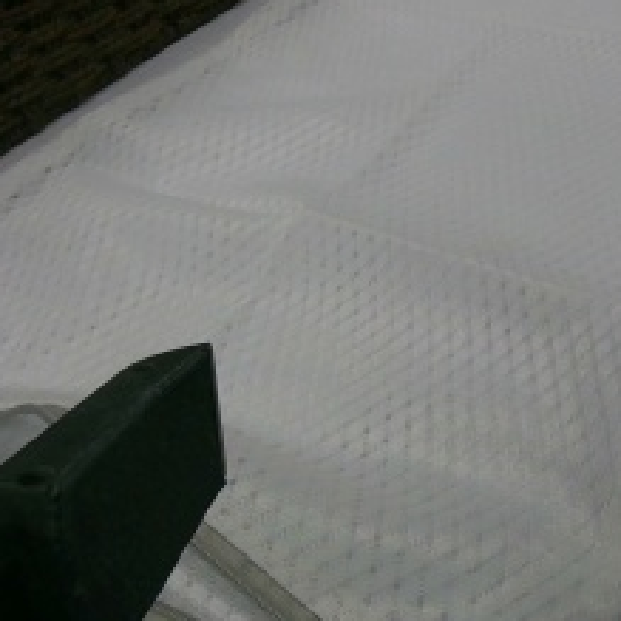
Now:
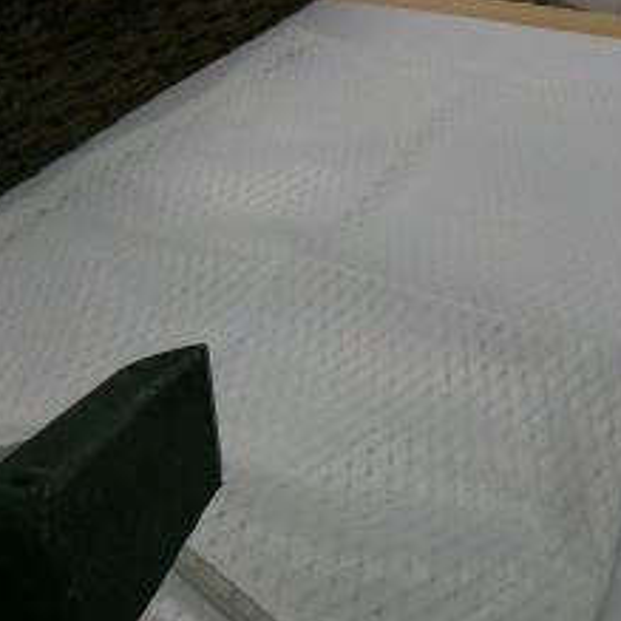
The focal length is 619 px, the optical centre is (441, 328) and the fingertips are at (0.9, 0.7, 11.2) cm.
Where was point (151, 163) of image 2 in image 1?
[159, 118]
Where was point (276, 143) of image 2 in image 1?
[288, 97]
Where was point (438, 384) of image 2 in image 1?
[458, 348]
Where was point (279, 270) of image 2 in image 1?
[291, 229]
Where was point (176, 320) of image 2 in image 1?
[186, 282]
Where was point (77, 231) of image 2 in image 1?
[83, 189]
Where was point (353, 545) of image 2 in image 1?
[369, 516]
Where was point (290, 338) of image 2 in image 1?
[304, 300]
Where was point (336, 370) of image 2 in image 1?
[351, 333]
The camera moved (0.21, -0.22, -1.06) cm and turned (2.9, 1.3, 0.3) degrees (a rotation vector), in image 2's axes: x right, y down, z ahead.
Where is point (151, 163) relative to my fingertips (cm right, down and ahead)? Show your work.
Match in image 1: (159, 118)
Lens distortion: small
With the camera's turn undone = (159, 118) rotated by (-2.9, -1.3, -0.3) degrees = (145, 152)
Parallax in y = 152 − 163 = -11 px
Pixels from centre = 152 − 328 = -176 px
Depth = (focal length × move down − pixels from centre × move ahead) / parallax = (619 × (-0.22) − (-176) × (-1.06)) / (-11) = (-136.18 − 186.56) / (-11) = -322.74 / (-11) = 29.3 cm
Right of the camera = (x − centre x) × depth / focal length = (151 − 441) × 29.3 / 619 = -13.7 cm
Down from the camera = (y − centre y) × depth / focal length = (163 − 328) × 29.3 / 619 = -7.8 cm
Offset = (right, down, depth) − fingertips = (-13.7, -7.8, 29.3) − (0.9, 0.7, 11.2) = (-14.6, -8.5, 18.1) cm
Between the fingers? no
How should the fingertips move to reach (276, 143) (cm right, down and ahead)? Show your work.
Match in image 1: (288, 97)
Lens distortion: small
With the camera's turn undone = (288, 97) rotated by (-2.9, -1.3, -0.3) degrees = (275, 132)
Parallax in y = 132 − 143 = -11 px
Pixels from centre = 132 − 328 = -196 px
Depth = (focal length × move down − pixels from centre × move ahead) / parallax = (619 × (-0.22) − (-196) × (-1.06)) / (-11) = (-136.18 − 207.76) / (-11) = -343.94 / (-11) = 31.3 cm
Right of the camera = (x − centre x) × depth / focal length = (276 − 441) × 31.3 / 619 = -8.3 cm
Down from the camera = (y − centre y) × depth / focal length = (143 − 328) × 31.3 / 619 = -9.4 cm
Offset = (right, down, depth) − fingertips = (-8.3, -9.4, 31.3) − (0.9, 0.7, 11.2) = (-9.2, -10.1, 20.1) cm
Between the fingers? no
